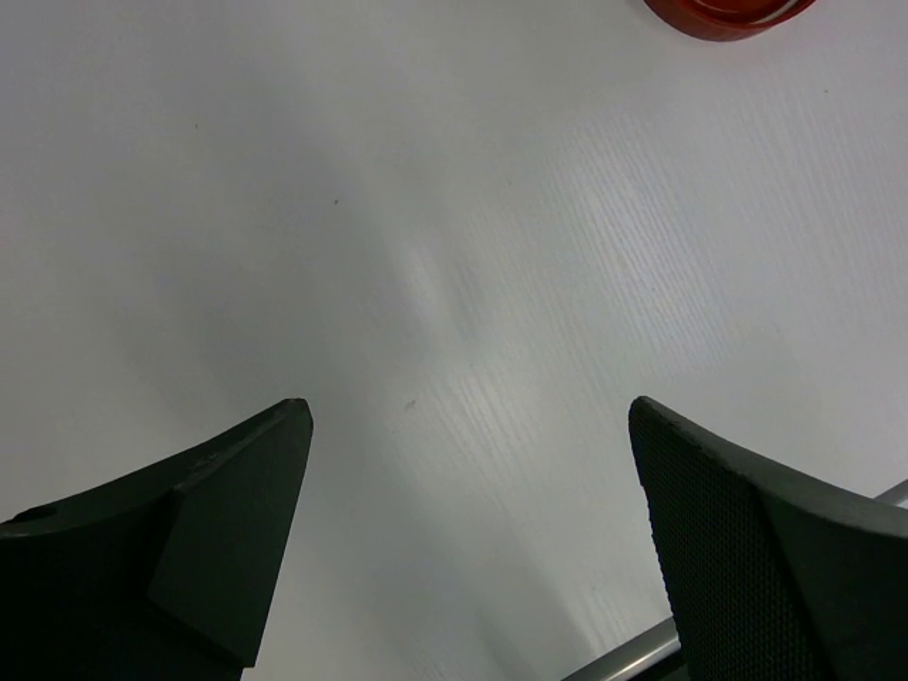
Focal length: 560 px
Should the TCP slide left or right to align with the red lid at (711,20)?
Right
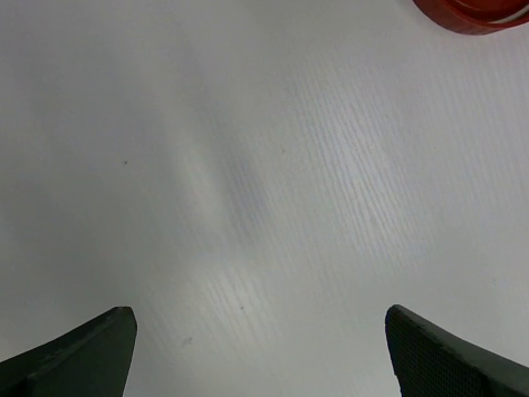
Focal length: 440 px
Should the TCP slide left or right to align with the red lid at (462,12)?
Right
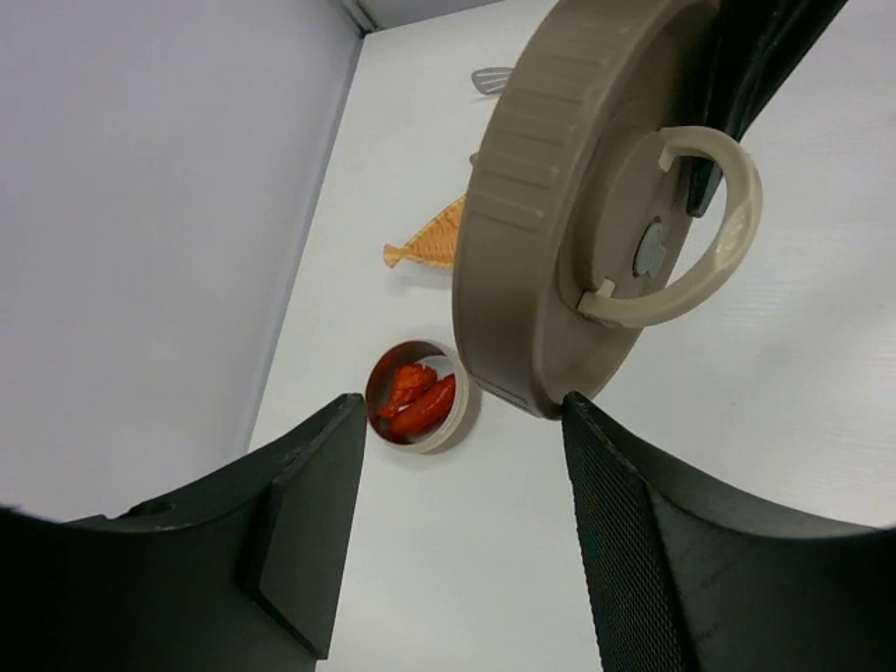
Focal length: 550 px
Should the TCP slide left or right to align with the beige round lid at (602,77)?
Right
